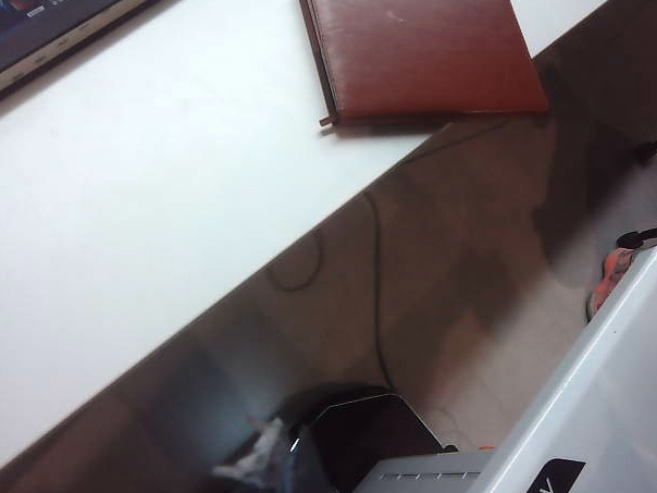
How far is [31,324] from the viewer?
29.0 cm

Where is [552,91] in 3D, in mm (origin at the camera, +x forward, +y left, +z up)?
(1633, -741, 512)

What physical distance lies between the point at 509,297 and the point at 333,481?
69.4 centimetres

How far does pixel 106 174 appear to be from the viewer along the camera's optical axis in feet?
1.084

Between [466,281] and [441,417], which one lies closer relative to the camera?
[441,417]

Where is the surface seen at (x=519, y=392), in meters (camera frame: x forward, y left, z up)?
(1.232, -0.478, -0.365)

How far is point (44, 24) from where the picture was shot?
0.324m

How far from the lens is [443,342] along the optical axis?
1.213 meters

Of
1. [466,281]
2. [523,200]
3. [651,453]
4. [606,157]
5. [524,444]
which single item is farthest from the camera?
[606,157]

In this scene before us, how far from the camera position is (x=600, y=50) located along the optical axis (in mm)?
1784

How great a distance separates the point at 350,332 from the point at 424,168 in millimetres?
522

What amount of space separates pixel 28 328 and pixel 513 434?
14.00 inches

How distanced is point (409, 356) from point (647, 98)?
4.552ft

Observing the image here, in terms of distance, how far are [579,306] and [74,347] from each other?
1383 mm

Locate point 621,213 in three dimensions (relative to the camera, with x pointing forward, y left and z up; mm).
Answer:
(1549, -925, 103)

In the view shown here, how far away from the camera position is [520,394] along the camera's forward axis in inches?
48.44

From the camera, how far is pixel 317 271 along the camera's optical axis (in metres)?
1.167

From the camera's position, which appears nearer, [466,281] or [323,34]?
[323,34]

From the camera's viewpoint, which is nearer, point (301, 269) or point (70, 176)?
point (70, 176)

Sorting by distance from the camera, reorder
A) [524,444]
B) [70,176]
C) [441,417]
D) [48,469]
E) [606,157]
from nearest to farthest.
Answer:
[70,176]
[524,444]
[48,469]
[441,417]
[606,157]

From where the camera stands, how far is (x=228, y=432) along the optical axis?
0.996 metres

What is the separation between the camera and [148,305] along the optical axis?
31.4 cm

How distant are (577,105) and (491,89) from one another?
142.3 centimetres
